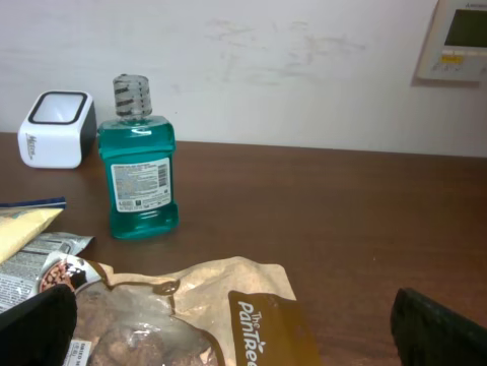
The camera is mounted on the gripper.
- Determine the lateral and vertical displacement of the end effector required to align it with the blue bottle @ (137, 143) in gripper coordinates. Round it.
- You'd move 9cm to the left and 3cm down.
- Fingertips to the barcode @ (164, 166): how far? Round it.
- It measures 26cm.
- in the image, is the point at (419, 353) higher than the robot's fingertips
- No.
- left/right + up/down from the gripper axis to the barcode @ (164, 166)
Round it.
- Move 7cm to the left and 6cm down.
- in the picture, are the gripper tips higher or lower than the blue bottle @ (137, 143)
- The gripper tips are lower in the picture.
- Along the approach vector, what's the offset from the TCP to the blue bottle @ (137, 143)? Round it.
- Approx. 23cm.
